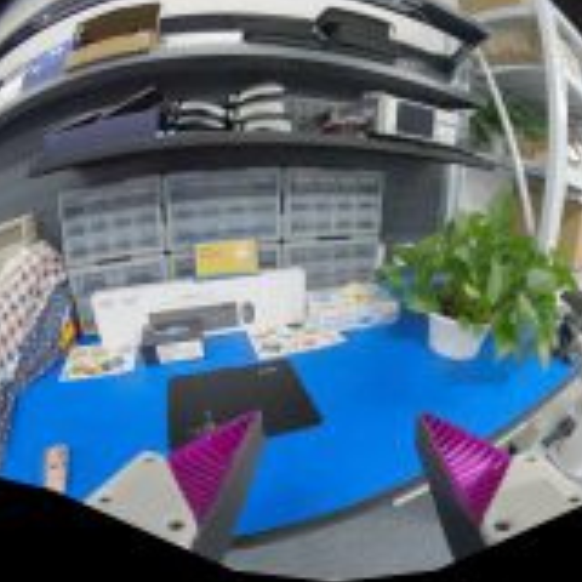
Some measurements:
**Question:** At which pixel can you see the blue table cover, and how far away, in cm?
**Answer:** x=347, y=398, 55.3 centimeters

